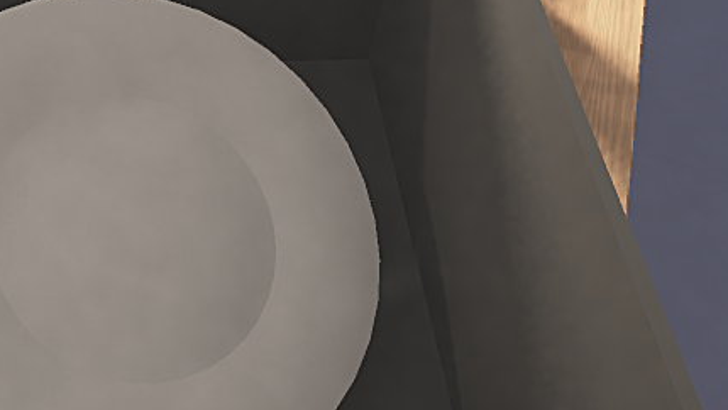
Input: What's the camera's distance to the plate located at (122, 248)? Round it. Use a full sentence.
Output: The photo places the plate located at (122, 248) at a depth of 0.47 m.
Input: Depth of point (209, 261) from the viewer? Round it. Tell me briefly.
Output: Along the camera's viewing axis, point (209, 261) is 0.49 m out.
Input: Depth estimate for point (579, 224), please. Round it. Use a full sentence.
Output: In this image, the depth of point (579, 224) is roughly 0.39 m.
Input: I'd like the distance from the camera to point (683, 300). Round it. Tell me briefly.
Output: The z-distance from the camera to point (683, 300) is 1.55 m.
Input: Depth to point (700, 73), please. Round it. Tell me briefly.
Output: Point (700, 73) has a depth from the camera of 1.84 m.
Input: depth of point (117, 33)
Round it. Use a full sentence.
Output: The distance between the camera and point (117, 33) comes out to 0.50 m.
Input: Find out if point (446, 288) is farther than 0.9 m from the camera
True or false?
Output: false
